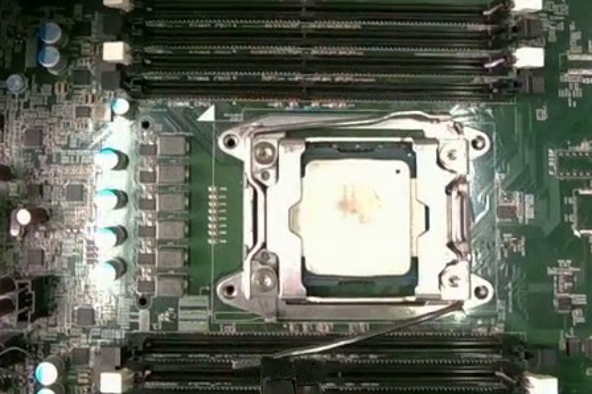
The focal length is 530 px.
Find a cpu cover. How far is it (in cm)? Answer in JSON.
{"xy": [358, 298], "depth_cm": 18.9}
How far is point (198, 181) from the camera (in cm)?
19.7
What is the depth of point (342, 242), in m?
0.189
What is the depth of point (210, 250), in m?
0.196
